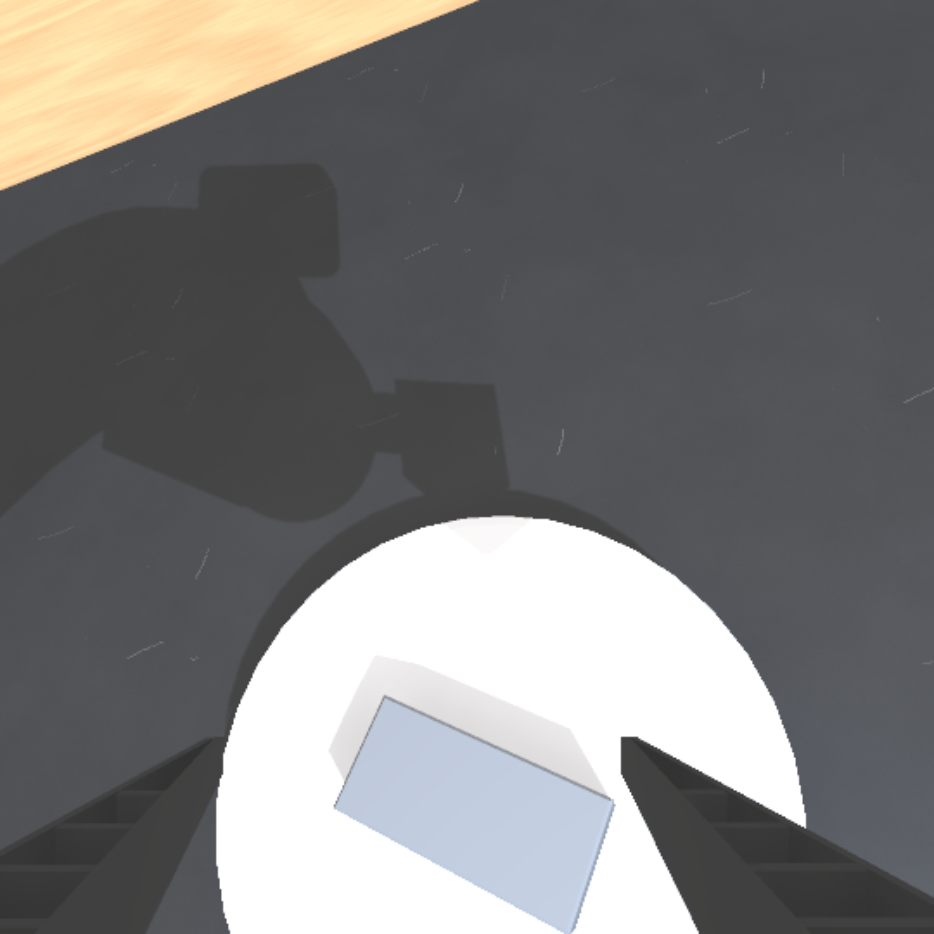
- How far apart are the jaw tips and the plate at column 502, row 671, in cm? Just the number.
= 11
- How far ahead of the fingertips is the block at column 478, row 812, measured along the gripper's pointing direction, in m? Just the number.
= 0.06
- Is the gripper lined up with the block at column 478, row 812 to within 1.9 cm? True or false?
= False.
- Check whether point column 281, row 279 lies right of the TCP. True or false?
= False.
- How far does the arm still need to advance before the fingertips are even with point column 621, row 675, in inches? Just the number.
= 4
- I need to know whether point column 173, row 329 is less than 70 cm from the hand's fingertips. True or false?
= True.
